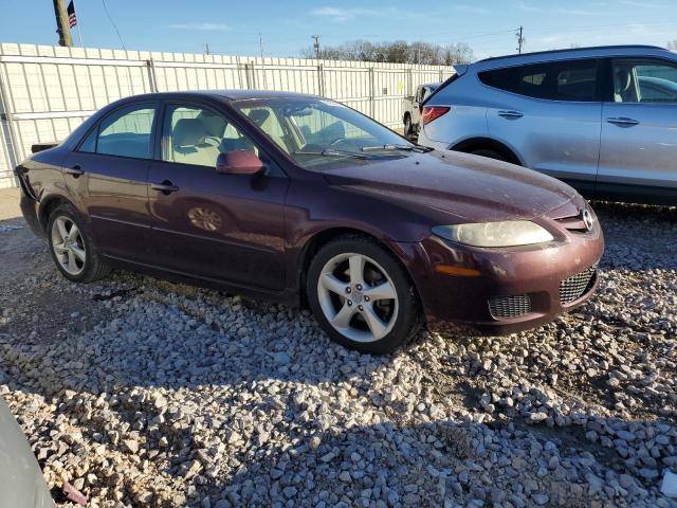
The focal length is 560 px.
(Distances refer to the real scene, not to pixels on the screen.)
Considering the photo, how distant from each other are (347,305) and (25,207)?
3.42m

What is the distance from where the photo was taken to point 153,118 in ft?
13.7

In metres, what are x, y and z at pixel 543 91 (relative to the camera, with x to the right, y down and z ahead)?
(2.22, -1.76, 6.07)

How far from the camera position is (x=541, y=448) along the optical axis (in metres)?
2.49

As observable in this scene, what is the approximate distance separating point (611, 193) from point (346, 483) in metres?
4.71

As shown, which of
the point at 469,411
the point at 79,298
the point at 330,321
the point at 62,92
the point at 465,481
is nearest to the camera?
the point at 465,481

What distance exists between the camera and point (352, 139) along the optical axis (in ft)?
13.6

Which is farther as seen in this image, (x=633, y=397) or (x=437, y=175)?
(x=437, y=175)

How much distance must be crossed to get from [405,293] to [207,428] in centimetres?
125

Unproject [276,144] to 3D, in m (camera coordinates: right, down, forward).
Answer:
(-0.41, -0.72, 3.66)

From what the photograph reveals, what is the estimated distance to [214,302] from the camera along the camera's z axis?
421 centimetres

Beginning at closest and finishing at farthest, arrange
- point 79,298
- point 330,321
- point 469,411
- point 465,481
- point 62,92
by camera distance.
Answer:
point 465,481 < point 469,411 < point 330,321 < point 79,298 < point 62,92

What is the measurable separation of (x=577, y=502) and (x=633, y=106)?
4.67 metres

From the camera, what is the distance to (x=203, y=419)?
277 centimetres

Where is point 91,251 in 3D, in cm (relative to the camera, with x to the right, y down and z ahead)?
(-201, -2, 455)

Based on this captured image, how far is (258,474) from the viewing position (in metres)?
2.42

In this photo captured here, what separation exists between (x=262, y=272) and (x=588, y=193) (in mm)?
3920

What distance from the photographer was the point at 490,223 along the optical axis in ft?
9.88

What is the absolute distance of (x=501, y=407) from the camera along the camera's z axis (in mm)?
2848

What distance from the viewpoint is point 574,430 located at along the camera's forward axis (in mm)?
2672

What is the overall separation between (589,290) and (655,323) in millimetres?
631

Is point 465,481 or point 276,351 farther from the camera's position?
point 276,351

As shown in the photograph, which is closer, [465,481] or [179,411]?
[465,481]
